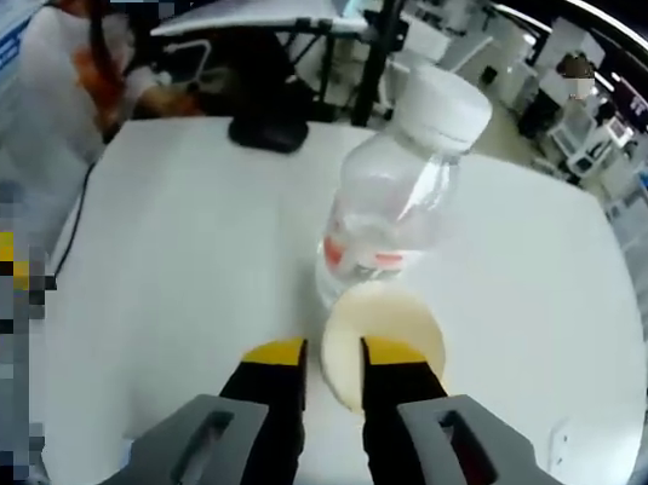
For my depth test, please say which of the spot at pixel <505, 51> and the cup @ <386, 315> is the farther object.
It's the spot at pixel <505, 51>.
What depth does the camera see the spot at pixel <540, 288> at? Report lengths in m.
It's roughly 0.244 m from the lens.
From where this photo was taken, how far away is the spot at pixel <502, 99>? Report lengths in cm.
The spot at pixel <502, 99> sits about 261.4 cm away.
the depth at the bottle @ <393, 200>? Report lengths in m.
Its depth is about 0.098 m.
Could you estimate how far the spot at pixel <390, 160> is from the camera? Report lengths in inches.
Roughly 3.8 in.
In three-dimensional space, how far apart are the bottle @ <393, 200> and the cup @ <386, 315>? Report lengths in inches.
It's about 2.3 in.
